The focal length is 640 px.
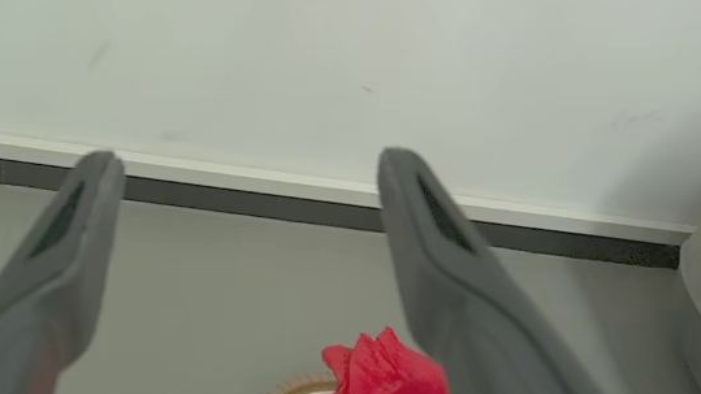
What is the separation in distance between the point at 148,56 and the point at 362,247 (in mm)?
346

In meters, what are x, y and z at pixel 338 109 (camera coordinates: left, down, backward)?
(0.012, -0.096, -0.697)

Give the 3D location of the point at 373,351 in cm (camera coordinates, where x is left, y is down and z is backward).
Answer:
(-1.5, 10.9, -47.9)

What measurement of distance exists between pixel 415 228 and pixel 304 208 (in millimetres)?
693

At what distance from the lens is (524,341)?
0.078m

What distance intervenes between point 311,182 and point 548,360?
0.683 meters

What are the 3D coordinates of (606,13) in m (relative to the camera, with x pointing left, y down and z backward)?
(-0.249, -0.181, -0.653)

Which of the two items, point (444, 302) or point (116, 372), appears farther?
point (116, 372)

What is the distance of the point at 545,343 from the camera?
7.7cm

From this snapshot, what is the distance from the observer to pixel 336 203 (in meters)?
0.780

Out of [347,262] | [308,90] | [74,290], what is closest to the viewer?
[74,290]

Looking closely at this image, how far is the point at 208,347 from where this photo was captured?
636 millimetres

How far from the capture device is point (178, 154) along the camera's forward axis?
71.3 centimetres

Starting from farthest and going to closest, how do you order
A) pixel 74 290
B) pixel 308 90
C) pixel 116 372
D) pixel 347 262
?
pixel 347 262 > pixel 308 90 > pixel 116 372 > pixel 74 290

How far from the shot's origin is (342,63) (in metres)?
0.654

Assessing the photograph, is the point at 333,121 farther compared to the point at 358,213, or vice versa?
the point at 358,213

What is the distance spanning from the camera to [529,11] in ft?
2.100

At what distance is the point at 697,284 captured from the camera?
2.328ft

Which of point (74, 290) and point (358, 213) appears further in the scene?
point (358, 213)

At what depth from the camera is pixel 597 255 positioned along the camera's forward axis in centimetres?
88.9

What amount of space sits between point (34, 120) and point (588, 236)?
68.7 centimetres

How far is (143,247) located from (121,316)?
0.308ft

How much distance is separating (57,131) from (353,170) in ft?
1.128
